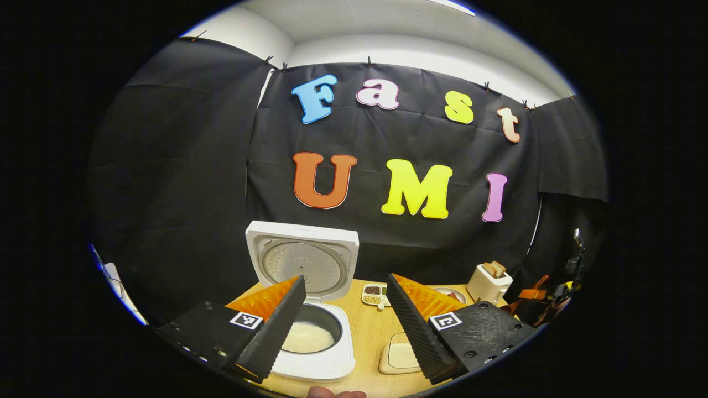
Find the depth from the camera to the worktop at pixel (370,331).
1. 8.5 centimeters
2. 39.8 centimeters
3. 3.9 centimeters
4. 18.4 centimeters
2. 39.8 centimeters
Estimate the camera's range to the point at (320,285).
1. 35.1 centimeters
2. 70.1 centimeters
1. 35.1 centimeters
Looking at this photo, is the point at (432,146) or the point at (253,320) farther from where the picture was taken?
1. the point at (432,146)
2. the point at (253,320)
1. the point at (432,146)
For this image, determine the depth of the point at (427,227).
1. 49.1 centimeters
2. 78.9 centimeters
2. 78.9 centimeters
